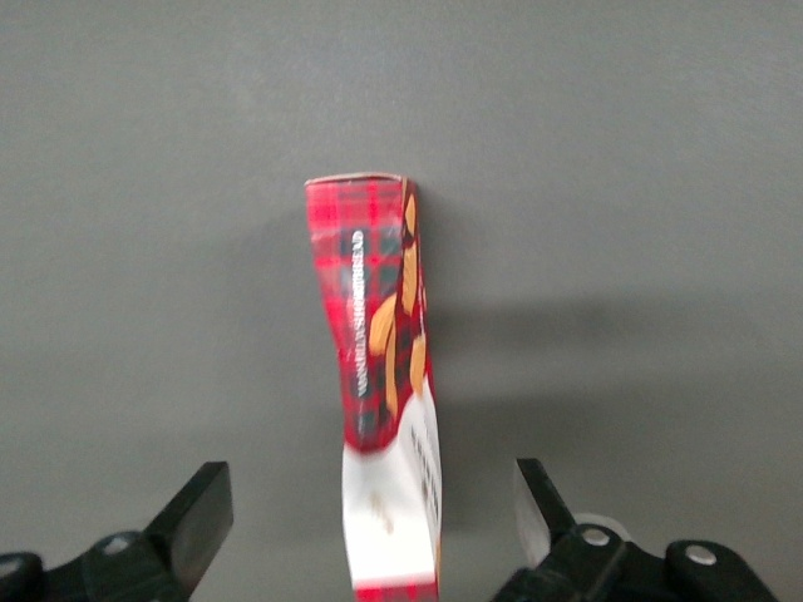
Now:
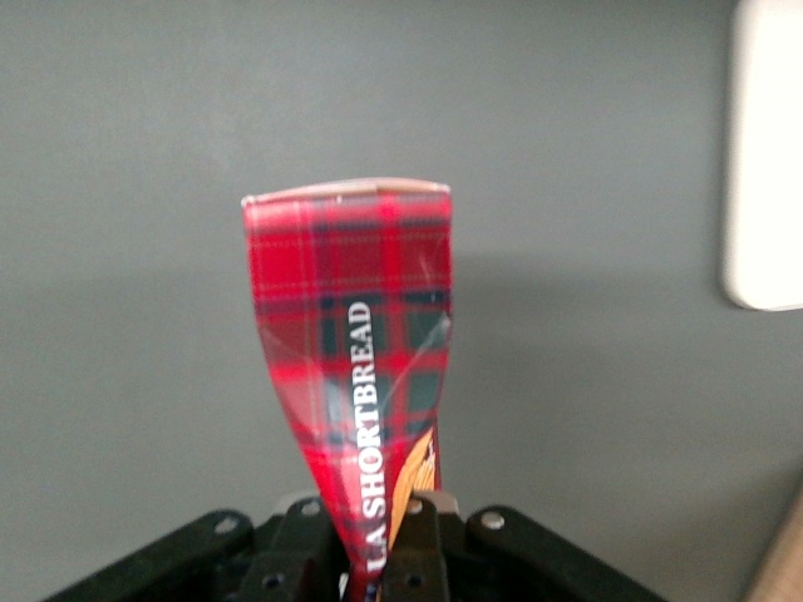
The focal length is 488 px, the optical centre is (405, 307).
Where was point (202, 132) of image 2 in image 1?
[217, 59]
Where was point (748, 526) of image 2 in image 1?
out of view
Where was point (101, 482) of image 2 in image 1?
[112, 512]
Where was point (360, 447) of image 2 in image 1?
moved
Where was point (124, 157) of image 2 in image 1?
[125, 99]
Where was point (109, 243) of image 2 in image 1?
[111, 210]
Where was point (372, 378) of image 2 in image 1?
moved
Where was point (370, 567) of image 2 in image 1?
moved
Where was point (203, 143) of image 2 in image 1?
[219, 73]
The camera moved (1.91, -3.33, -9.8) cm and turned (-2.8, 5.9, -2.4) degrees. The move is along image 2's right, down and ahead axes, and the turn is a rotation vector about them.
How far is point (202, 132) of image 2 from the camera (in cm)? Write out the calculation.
In image 1: (217, 59)
Lens distortion: small
Corrected for the turn = (217, 59) rotated by (2.8, -5.9, 2.4) degrees = (163, 6)
Disparity in y = 6 - 132 = -126 px
Pixels from centre = 6 - 307 = -301 px
Depth = (focal length · move down - pixels from centre · move ahead) / disparity = (488 · (-3.33) - (-301) · (-9.8)) / (-126) = (-1625.04 - 2949.8) / (-126) = -4574.84 / (-126) = 36.3 cm
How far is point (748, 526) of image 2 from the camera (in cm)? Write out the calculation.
In image 1: out of view, so can't triangulate
Depth ≈ 47.8 cm
